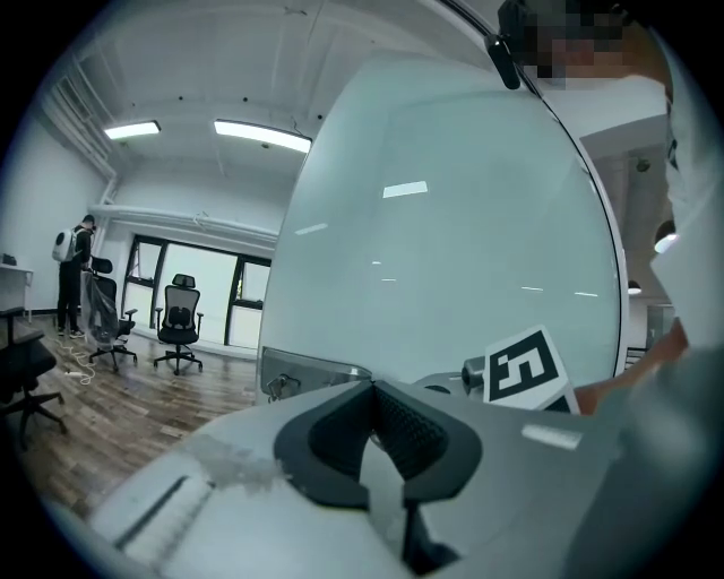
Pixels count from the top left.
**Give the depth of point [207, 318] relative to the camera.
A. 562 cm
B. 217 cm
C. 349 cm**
B.

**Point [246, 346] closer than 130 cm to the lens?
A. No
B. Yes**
A.

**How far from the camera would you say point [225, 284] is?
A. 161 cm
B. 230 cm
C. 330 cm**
B.

